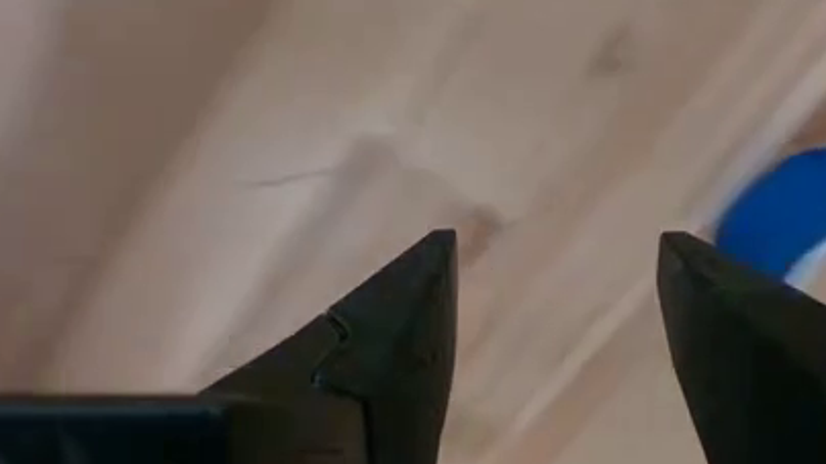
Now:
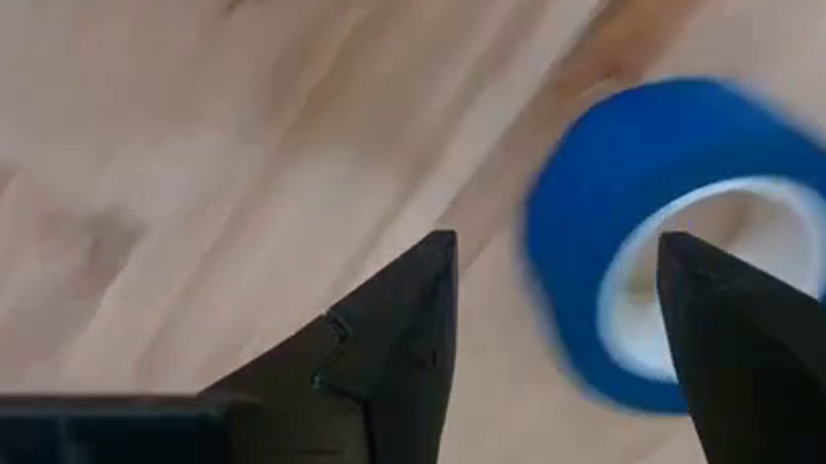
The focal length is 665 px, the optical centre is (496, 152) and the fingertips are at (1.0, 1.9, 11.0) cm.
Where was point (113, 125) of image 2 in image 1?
[508, 147]
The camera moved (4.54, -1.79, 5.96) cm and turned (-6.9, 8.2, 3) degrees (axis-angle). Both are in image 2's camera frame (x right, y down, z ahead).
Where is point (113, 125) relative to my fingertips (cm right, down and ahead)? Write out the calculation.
In image 1: (508, 147)
Lens distortion: small
Corrected for the turn = (508, 147) rotated by (6.9, -8.2, -3) degrees = (410, 68)
Parallax in x = 410 − 113 = 297 px
Pixels from centre = 410 − 496 = -86 px
Depth = (focal length × move right − pixels from centre × move ahead) / parallax = (665 × 4.54 − (-86) × 5.96) / 297 = (3019.1 − (-512.56)) / 297 = 3531.66 / 297 = 11.9 cm
Right of the camera = (x − centre x) × depth / focal length = (113 − 496) × 11.9 / 665 = -6.9 cm
Down from the camera = (y − centre y) × depth / focal length = (125 − 152) × 11.9 / 665 = -0.5 cm
Offset = (right, down, depth) − fingertips = (-6.9, -0.5, 11.9) − (1.0, 1.9, 11.0) = (-7.9, -2.4, 0.9) cm
If I closed now, would that point be between the fingertips? no
